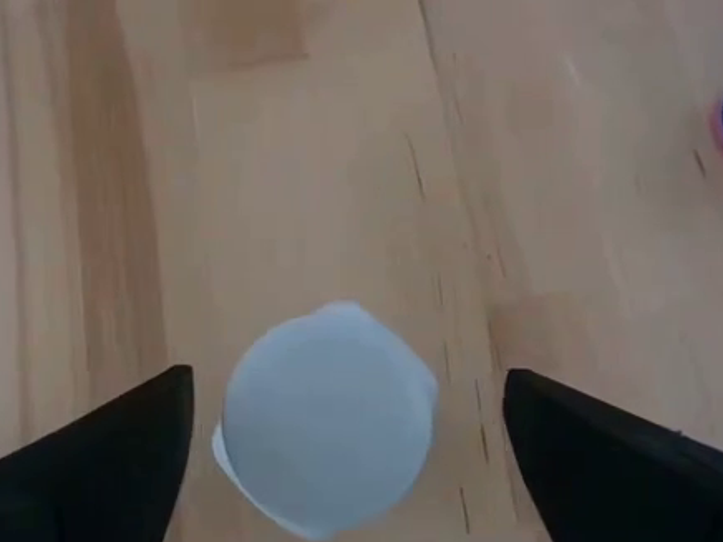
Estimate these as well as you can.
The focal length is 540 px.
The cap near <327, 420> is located 9 mm from the end effector's fingertips.
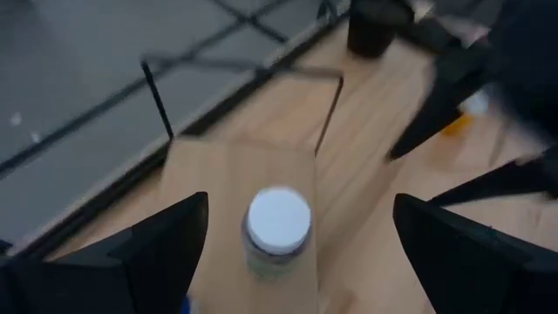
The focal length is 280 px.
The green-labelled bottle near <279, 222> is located 116 mm from the end effector's fingertips.
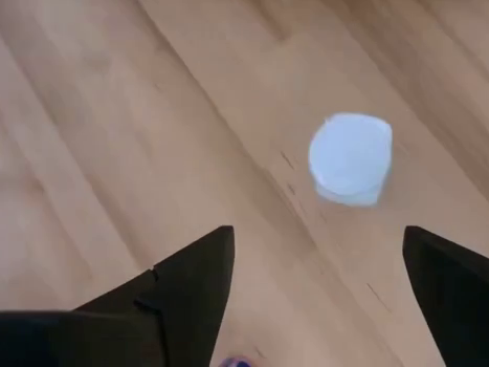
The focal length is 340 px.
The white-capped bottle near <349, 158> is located 63 mm from the end effector's fingertips.
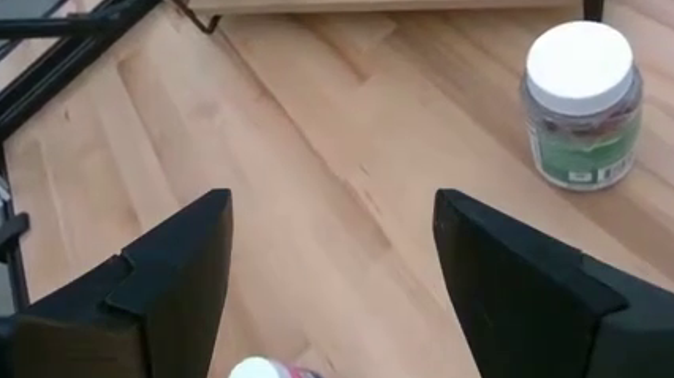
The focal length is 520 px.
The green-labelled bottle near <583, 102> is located 210 mm from the end effector's fingertips.
